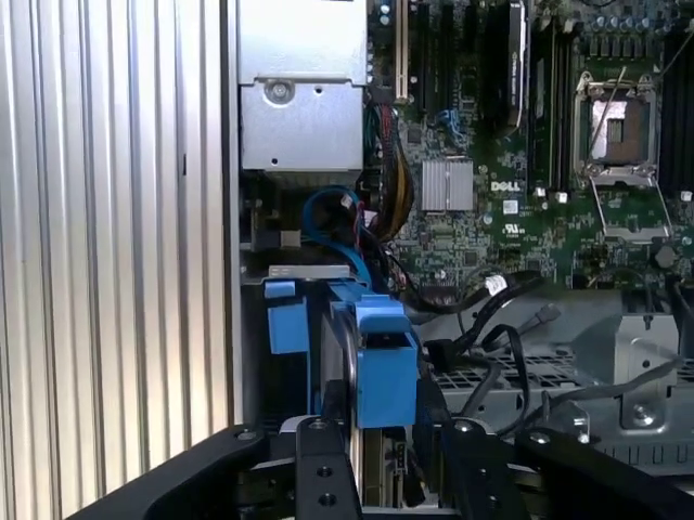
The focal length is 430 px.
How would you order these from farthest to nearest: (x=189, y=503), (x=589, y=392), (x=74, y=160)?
(x=74, y=160) > (x=589, y=392) > (x=189, y=503)

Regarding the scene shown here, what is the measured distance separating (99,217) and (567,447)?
1.305 feet

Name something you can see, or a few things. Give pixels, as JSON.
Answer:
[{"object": "disk", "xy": [380, 347]}]

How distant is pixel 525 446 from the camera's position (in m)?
0.108

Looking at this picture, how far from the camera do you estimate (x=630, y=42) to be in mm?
372

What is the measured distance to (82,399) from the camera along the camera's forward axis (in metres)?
0.386

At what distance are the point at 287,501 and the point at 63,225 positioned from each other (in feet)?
1.219

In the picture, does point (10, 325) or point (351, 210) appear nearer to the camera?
point (351, 210)

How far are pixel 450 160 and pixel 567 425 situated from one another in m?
0.221

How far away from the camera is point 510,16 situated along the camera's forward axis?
299 mm

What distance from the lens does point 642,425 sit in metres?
0.314

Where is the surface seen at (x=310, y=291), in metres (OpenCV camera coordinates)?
(-0.021, 0.015, 0.242)

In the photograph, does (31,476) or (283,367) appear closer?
(283,367)

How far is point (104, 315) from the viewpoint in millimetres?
383

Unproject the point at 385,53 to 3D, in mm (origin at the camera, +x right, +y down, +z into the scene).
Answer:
(31, -177, 356)

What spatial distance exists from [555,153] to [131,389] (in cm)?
43.2

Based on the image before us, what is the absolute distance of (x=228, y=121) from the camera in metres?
0.213

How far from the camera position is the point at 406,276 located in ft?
1.223
